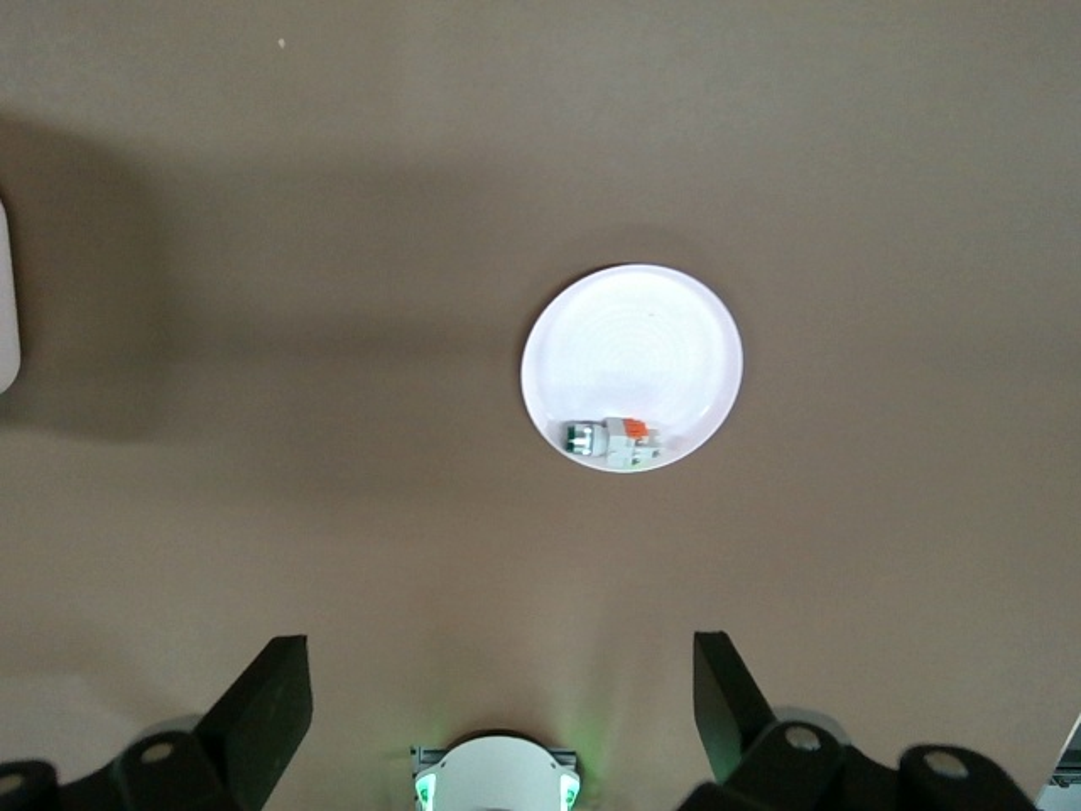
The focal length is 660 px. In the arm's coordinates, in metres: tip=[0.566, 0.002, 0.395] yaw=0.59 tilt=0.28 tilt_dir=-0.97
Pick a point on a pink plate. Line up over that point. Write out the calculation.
Pink plate: at (634, 347)
Going straight down, the gripper lands at: (523, 290)
Error right in the image ≈ 0.093 m
Error up in the image ≈ -0.049 m
Image right, in the arm's axes = (cos(yaw), sin(yaw)) = (cos(0.59), sin(0.59)) = (0.831, 0.556)
Image up, in the arm's axes = (-sin(yaw), cos(yaw)) = (-0.556, 0.831)
Move = error right × image right + error up × image up = 0.093 × (0.831, 0.556) + (-0.049) × (-0.556, 0.831) = (0.105, 0.011) m
New position = tip + move = (0.566, 0.002) + (0.105, 0.011) = (0.671, 0.013) m
Distance to move = √(0.105² + 0.011²) = 0.106 m
Lined up before moving (within 0.02 m)? 0.106 ≥ 0.02, so no
